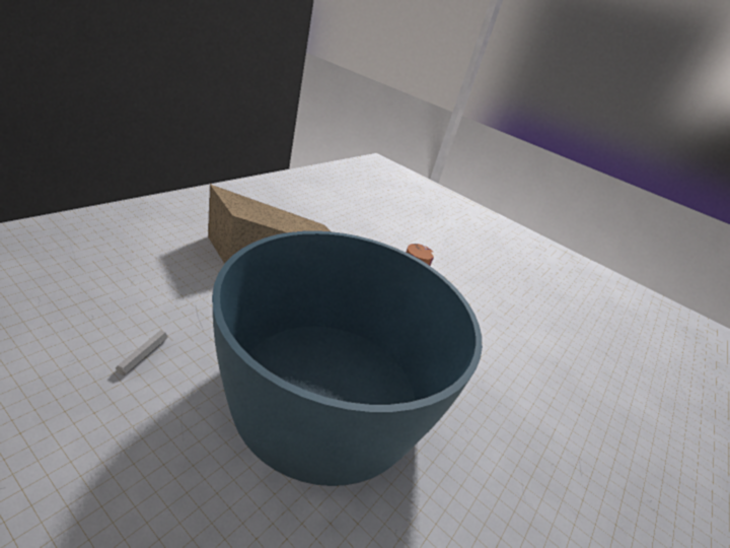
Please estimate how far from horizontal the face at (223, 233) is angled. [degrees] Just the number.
90

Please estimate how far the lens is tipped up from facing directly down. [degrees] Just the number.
57

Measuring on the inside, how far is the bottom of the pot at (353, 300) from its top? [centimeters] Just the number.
8

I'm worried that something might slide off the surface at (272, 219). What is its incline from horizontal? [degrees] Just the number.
23

